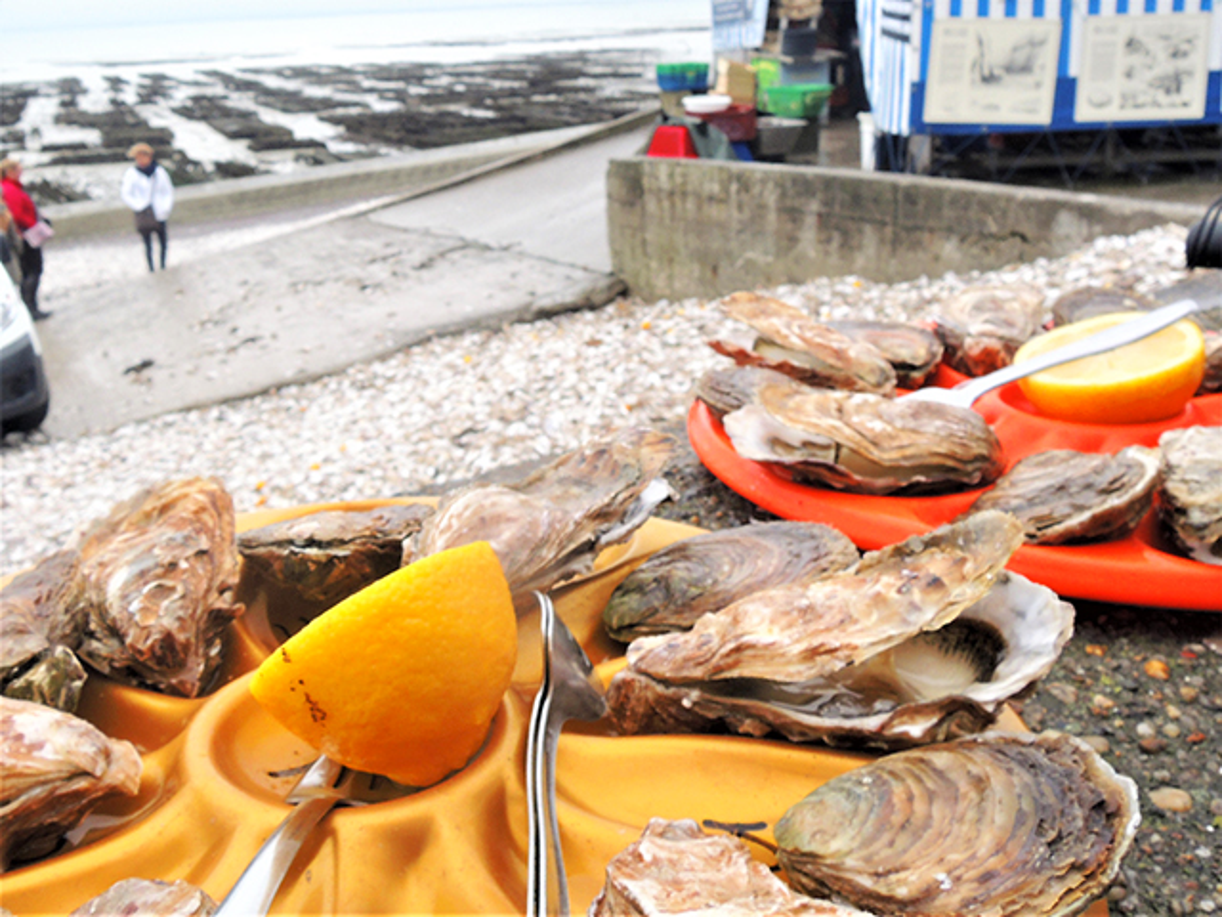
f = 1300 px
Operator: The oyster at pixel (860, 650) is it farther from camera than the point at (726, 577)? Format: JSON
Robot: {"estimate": false}
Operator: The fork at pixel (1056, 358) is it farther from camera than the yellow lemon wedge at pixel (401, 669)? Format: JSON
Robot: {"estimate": true}
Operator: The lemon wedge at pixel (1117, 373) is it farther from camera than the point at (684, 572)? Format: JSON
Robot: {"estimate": true}
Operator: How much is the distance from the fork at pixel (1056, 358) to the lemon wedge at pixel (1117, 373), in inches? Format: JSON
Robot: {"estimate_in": 0.8}
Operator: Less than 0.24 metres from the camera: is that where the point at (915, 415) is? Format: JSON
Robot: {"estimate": false}
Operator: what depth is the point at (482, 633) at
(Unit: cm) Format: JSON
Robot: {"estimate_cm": 28.0}
